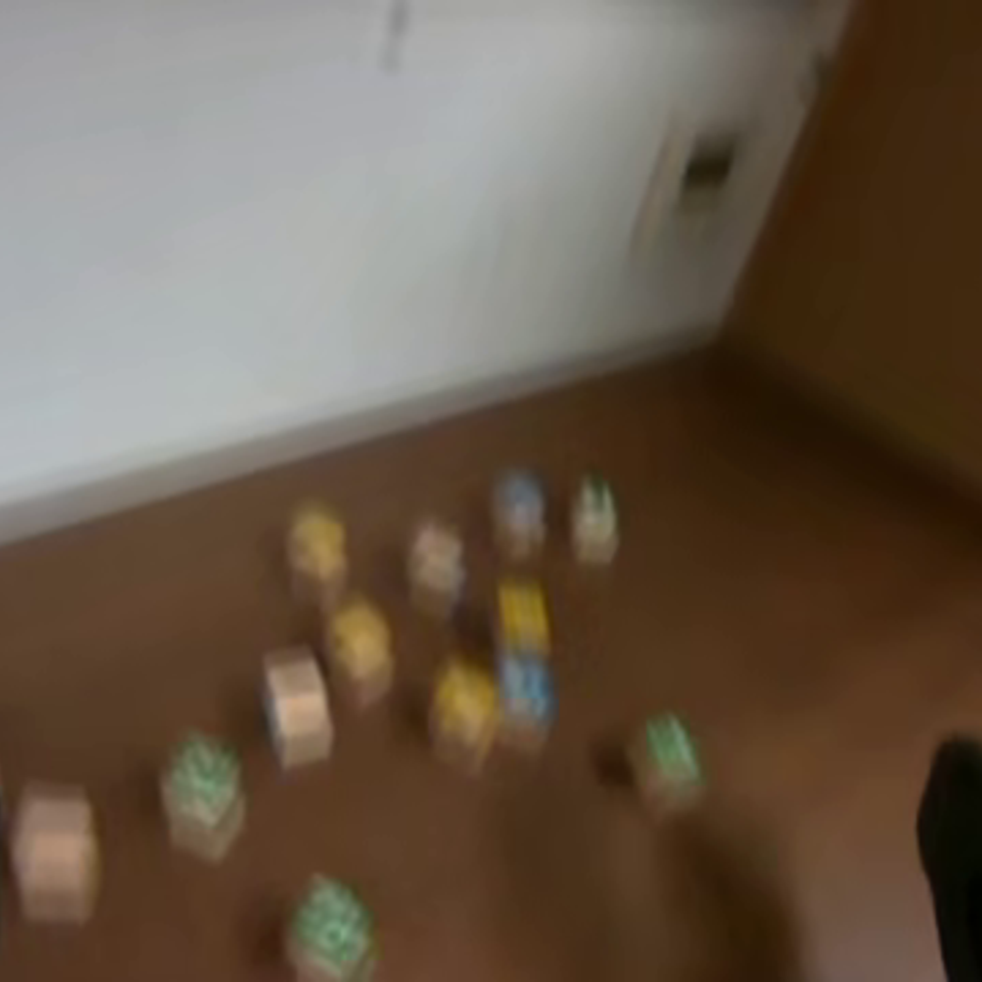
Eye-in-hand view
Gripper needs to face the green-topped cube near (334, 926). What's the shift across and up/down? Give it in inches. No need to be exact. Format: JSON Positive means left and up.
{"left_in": 2, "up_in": -13}

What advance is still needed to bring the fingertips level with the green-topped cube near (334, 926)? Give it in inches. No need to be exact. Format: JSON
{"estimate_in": 9}

